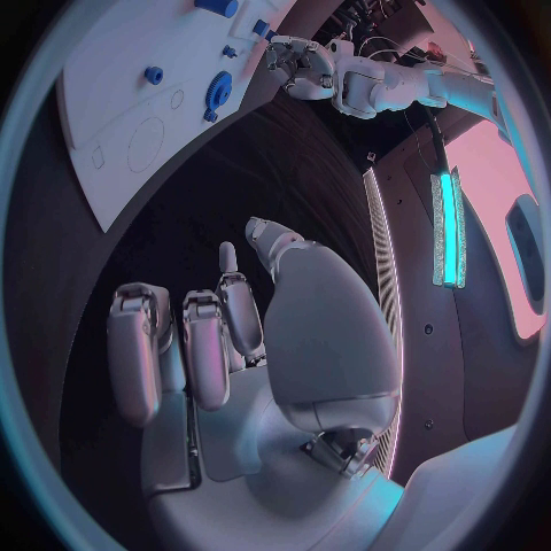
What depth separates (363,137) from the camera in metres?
2.12

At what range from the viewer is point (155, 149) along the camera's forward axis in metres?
0.16

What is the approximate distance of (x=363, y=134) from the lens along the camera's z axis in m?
2.09

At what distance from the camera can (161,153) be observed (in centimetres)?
17.4

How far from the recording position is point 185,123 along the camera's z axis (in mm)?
183

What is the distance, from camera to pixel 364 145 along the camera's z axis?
2.23 metres

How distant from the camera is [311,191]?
4.022ft

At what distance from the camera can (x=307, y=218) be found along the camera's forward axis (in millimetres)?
1108
